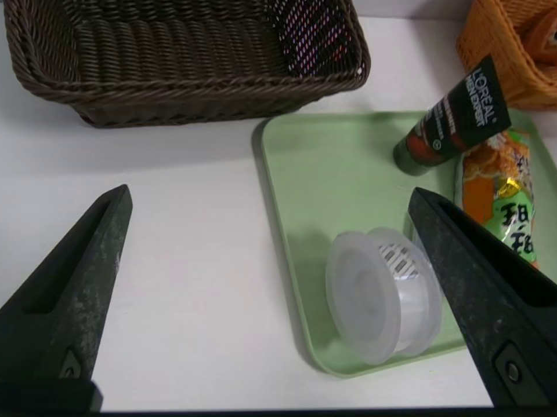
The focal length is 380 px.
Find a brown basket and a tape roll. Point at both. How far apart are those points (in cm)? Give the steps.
Brown basket: pixel (185, 93), depth ≈ 29.4 cm
Tape roll: pixel (383, 292), depth ≈ 27.1 cm
Gap across the image ≈ 21.1 cm
Depth gap = 29.4 - 27.1 = 2.3 cm
Straight-line distance = sqrt(gap across the image^2 + depth gap^2) = sqrt(21.1^2 + 2.3^2) = 21.2 cm
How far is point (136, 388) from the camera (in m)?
0.296
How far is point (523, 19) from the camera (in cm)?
54.6
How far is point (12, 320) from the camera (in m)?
0.071
